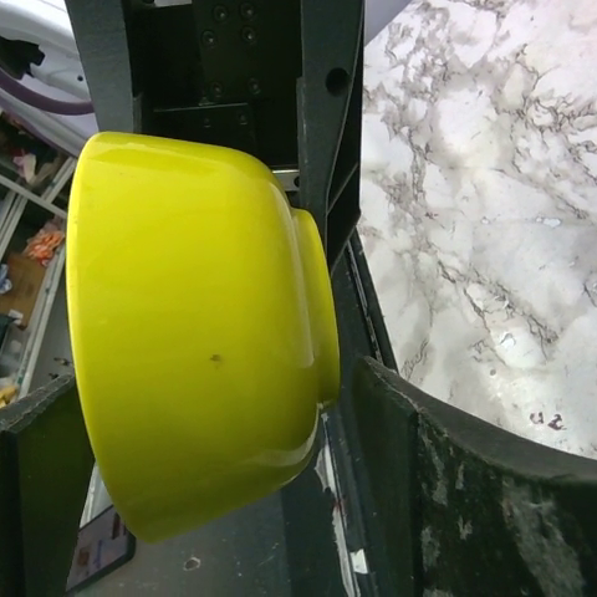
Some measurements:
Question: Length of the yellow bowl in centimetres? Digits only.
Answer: 8.3

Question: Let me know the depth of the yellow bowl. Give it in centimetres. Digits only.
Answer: 9.2

